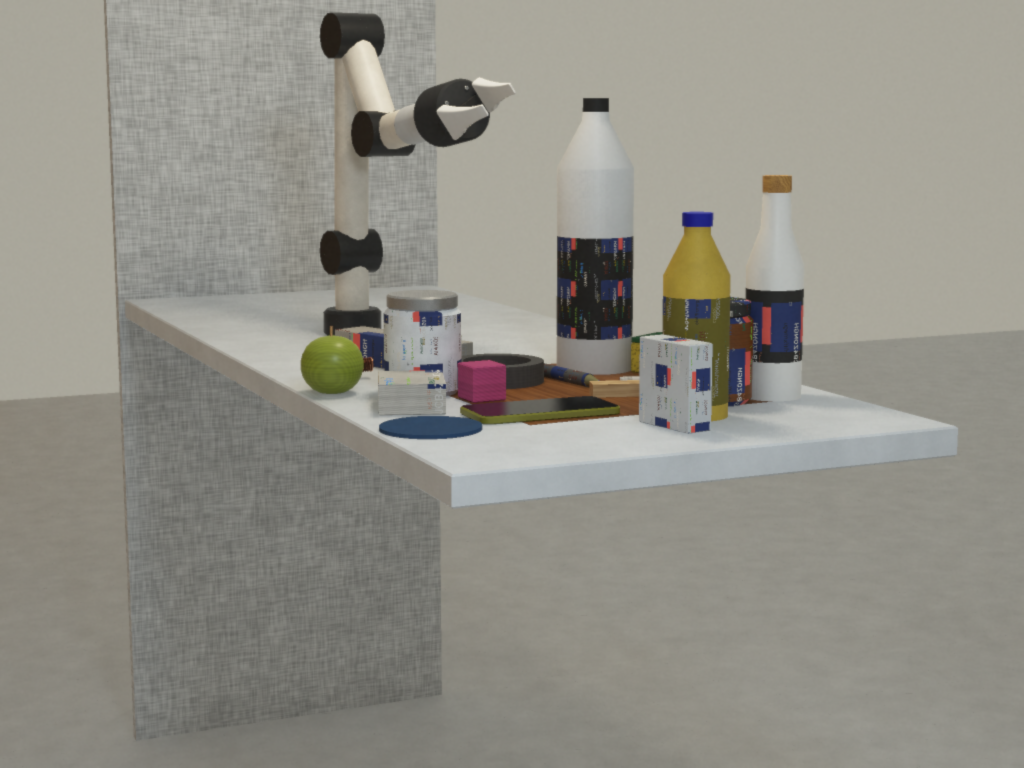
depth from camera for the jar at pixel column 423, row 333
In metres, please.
1.76 m.

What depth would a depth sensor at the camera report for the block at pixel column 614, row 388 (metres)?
1.78 m.

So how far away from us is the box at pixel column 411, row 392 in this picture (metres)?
1.68 m.

